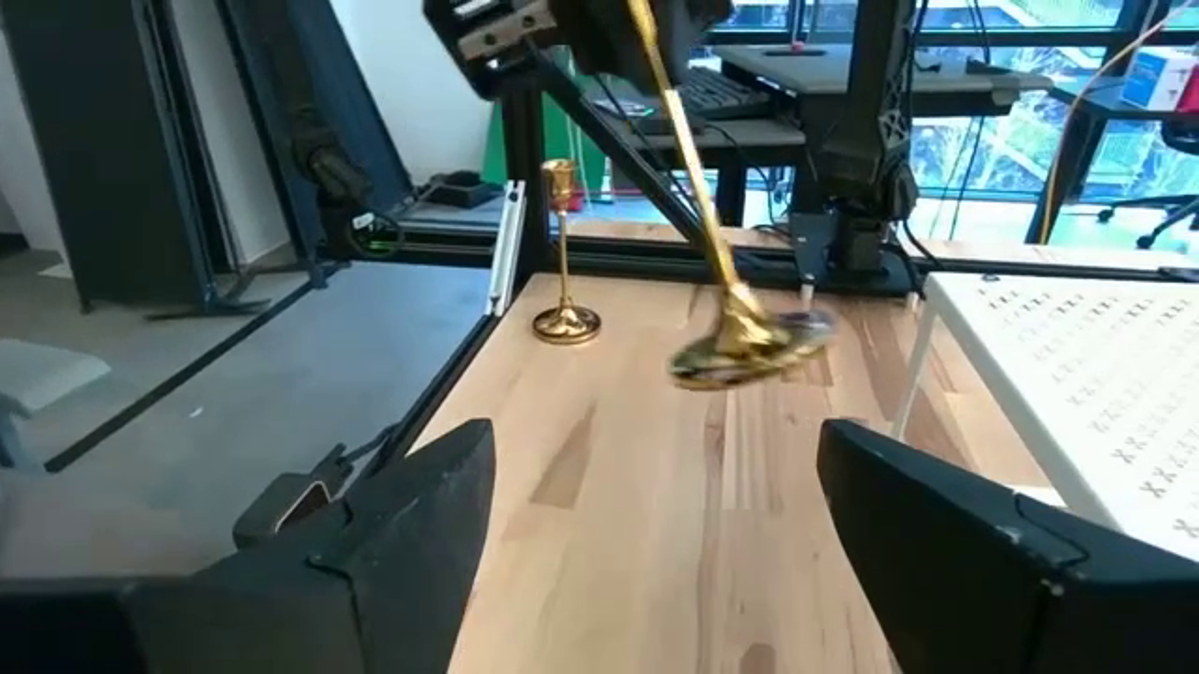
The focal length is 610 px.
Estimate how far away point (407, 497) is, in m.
0.074
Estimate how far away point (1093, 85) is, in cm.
203.5
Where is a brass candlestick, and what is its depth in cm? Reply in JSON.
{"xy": [564, 324], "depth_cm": 59.0}
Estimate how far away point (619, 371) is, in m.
0.533
